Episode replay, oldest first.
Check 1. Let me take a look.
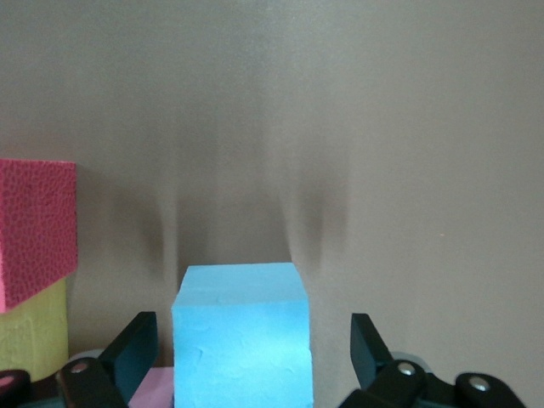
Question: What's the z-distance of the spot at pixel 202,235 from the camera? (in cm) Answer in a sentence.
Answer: That's 19 cm.

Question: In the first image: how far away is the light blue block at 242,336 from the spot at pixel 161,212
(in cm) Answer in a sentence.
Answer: That's roughly 9 cm.

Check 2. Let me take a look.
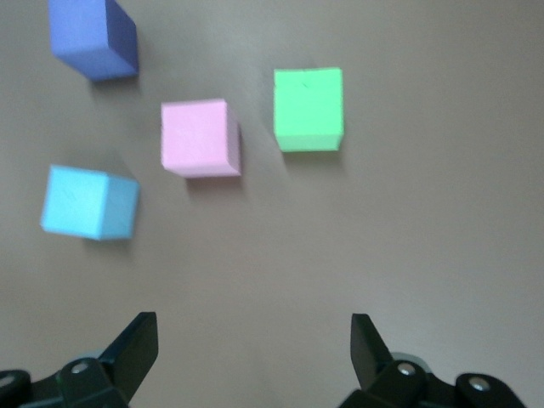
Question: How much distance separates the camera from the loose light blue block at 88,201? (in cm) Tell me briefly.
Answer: About 31 cm from the camera.

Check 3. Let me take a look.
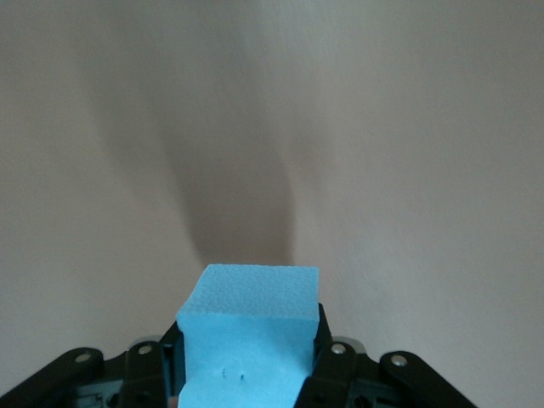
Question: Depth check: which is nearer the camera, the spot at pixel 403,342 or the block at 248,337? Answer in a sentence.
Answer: The block at 248,337 is the nearer one.

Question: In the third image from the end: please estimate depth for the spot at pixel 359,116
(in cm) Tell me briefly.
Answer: Approximately 19 cm.

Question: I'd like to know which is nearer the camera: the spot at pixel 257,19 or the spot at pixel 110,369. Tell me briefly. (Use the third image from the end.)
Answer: Closer: the spot at pixel 110,369

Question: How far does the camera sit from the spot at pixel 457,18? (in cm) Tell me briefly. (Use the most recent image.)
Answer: Roughly 19 cm.

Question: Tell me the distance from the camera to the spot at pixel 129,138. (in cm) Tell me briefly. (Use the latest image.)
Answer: 22 cm from the camera.

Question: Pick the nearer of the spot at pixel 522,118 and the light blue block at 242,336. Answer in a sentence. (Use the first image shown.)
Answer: The light blue block at 242,336 is the nearer one.

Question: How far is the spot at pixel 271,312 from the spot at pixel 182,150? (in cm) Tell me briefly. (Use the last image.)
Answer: Straight line: 14 cm.

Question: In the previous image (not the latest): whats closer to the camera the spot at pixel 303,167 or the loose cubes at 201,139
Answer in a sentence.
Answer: The loose cubes at 201,139 are nearer the lens.

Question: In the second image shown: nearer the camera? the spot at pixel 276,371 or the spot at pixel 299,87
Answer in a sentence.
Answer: The spot at pixel 299,87 is in front.

